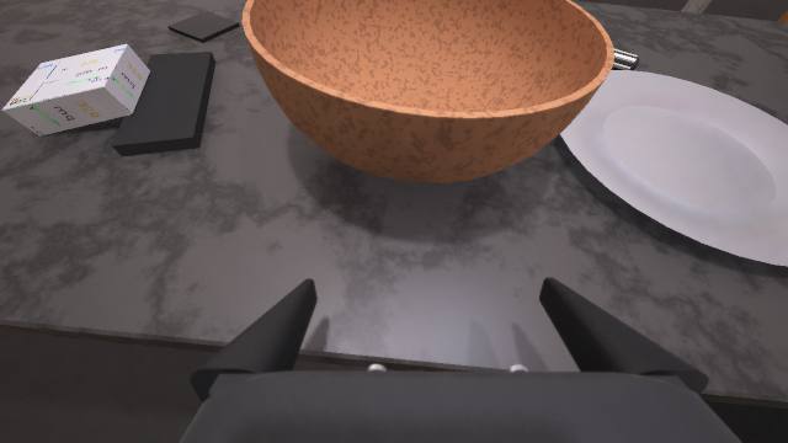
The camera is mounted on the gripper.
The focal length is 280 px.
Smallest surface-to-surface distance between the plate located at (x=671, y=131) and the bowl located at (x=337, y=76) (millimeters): 41
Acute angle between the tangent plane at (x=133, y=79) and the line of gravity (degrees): 9
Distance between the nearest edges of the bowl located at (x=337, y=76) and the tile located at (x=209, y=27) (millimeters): 178
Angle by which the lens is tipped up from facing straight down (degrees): 35
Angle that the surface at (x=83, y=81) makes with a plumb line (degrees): 81
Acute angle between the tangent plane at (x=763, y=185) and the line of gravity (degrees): 90
